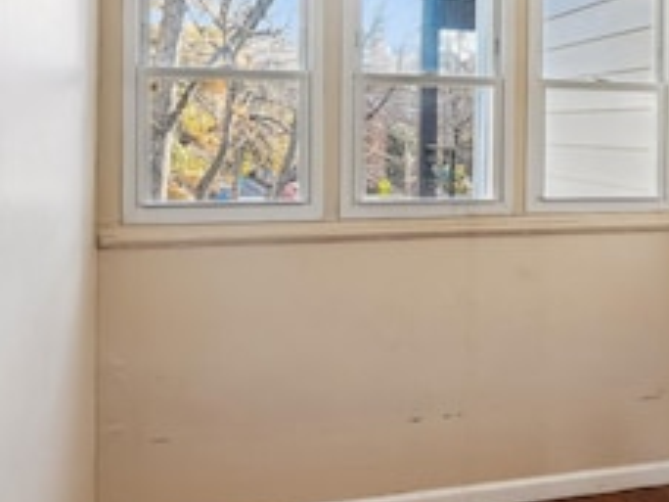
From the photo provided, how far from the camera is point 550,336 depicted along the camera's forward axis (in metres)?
3.16

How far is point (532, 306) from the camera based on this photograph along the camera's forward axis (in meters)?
3.14

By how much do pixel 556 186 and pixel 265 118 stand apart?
1.16m

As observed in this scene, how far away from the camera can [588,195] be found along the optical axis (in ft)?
10.5

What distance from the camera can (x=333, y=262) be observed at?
3.05 metres

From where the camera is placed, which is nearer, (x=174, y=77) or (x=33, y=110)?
(x=33, y=110)

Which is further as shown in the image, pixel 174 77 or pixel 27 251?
pixel 174 77

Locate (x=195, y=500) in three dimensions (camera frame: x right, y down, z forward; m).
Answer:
(-0.43, 0.83, 3.10)

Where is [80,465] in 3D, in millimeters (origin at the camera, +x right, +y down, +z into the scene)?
(-709, 611, 2756)

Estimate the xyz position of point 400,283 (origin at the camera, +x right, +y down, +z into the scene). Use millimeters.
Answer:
(266, 111, 3080)

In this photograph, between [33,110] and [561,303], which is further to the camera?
[561,303]

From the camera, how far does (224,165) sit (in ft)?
9.98

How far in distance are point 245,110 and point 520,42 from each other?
1.06 m

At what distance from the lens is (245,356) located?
3060 millimetres

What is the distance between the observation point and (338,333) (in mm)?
3078

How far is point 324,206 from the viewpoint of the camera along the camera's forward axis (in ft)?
9.95

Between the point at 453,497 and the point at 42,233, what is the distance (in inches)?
72.1

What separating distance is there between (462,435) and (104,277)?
4.57 ft

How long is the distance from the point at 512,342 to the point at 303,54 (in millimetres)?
1342

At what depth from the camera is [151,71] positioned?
9.65 ft

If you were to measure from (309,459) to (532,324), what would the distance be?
94cm
